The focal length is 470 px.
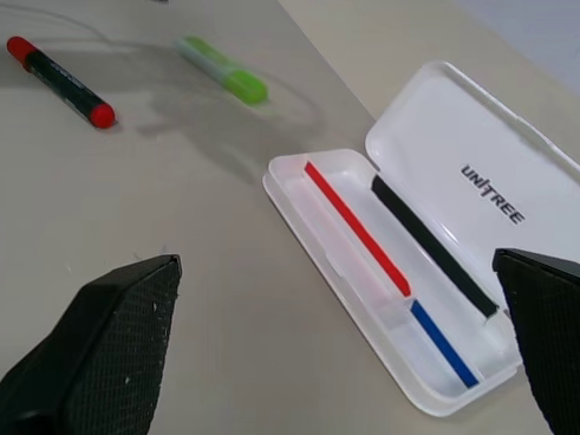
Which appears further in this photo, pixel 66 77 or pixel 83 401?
pixel 66 77

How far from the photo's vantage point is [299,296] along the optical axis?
0.919ft

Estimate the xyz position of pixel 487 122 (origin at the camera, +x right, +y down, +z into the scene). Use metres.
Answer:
(0.132, -0.063, 0.309)

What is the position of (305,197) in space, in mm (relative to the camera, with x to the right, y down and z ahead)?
(12, -14, 346)

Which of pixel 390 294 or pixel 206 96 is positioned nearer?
pixel 390 294

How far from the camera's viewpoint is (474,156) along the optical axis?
0.314 meters

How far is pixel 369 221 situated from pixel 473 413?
15.0 cm

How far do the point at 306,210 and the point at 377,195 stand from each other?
6.7cm

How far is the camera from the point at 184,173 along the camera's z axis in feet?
1.099

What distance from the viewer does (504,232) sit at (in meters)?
0.299

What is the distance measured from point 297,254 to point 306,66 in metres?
0.280

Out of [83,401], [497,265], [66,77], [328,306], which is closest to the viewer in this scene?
[83,401]

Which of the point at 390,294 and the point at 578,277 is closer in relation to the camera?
the point at 578,277

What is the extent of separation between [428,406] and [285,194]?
16.8cm

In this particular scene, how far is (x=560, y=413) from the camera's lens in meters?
0.074

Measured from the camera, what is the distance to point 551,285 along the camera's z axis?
79 millimetres

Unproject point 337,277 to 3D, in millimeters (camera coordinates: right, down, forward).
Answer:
(30, 38, 290)

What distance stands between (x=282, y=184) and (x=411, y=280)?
116mm

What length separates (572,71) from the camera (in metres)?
0.683

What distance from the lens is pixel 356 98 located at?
48.9cm

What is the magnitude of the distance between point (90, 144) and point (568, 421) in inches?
12.98

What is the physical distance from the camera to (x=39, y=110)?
344mm

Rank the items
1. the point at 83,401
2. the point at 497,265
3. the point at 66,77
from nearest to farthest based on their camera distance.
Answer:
the point at 83,401 < the point at 497,265 < the point at 66,77
